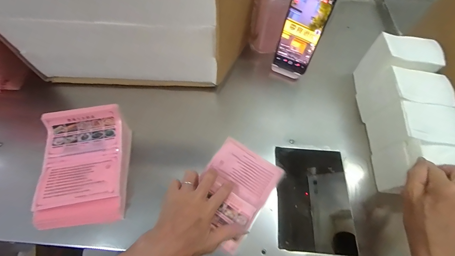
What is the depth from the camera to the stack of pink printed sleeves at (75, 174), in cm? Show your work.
Edge pixels: (82, 107), (82, 224)
True size parallel to the image plane: about 19.2 cm
Size in the image = 224 - 107 = 117 px
Focal length: about 220 px
Distance = focal length * true size / size in the image = 220 * 19.2 / 117 = 36.1 cm
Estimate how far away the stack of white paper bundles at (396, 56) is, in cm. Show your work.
Edge pixels: (352, 72), (442, 49)
True size parallel to the image plane: about 18.5 cm
Size in the image = sqrt((442 - 352)^2 + (72 - 49)^2) = 93 px
Distance = focal length * true size / size in the image = 220 * 18.5 / 93 = 43.8 cm
